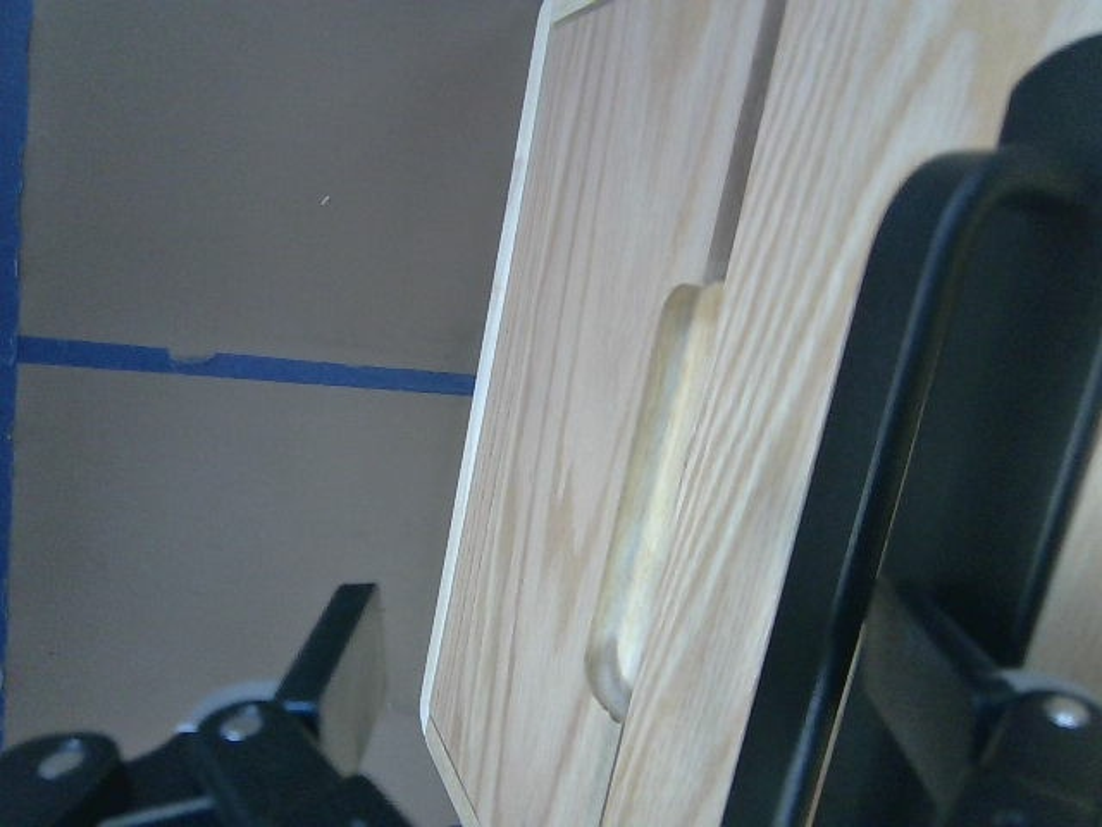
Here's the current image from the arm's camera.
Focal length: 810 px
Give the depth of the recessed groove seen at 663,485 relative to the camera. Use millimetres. About 224 millimetres from the camera.
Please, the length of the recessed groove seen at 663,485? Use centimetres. Roughly 12.3 centimetres.
